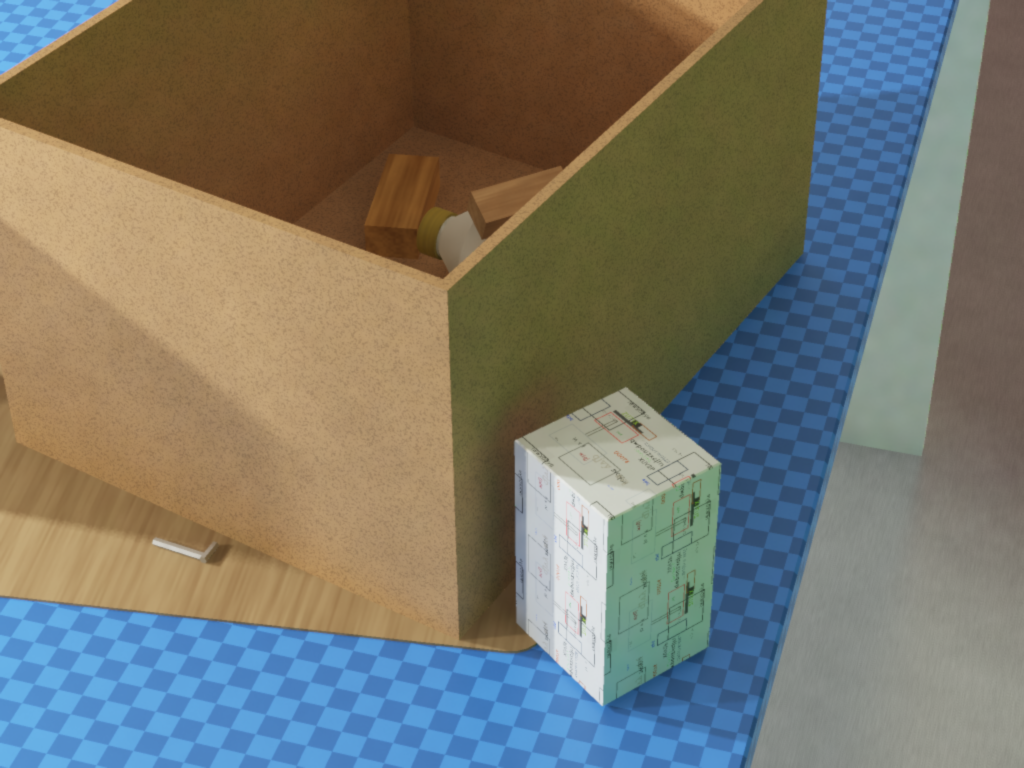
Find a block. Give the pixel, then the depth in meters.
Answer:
(401, 205), 1.335 meters

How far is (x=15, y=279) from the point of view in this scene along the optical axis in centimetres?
111.0

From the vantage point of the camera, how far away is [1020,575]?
2144 mm

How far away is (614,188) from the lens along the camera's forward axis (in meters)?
1.053

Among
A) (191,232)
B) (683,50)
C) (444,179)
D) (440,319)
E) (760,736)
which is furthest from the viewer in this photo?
(760,736)

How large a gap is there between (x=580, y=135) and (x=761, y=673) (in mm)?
451

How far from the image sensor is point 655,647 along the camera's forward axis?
103.6 centimetres

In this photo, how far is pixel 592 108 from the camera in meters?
1.356

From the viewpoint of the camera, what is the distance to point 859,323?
1.280m

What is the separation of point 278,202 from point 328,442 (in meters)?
0.335

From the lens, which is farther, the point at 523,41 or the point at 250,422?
the point at 523,41

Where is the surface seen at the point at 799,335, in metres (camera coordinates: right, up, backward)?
(0.173, 0.029, -1.271)

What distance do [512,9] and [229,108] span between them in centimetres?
20.6

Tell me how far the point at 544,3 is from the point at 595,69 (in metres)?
0.052

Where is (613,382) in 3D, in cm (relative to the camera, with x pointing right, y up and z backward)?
(5.5, 0.1, -113.5)

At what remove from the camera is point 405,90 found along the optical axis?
4.681 ft

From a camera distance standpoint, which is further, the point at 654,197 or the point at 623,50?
the point at 623,50

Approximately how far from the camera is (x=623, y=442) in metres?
1.001

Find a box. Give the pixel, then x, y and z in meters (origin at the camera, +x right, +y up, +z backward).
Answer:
(615,543), at (0.048, -0.073, -0.970)
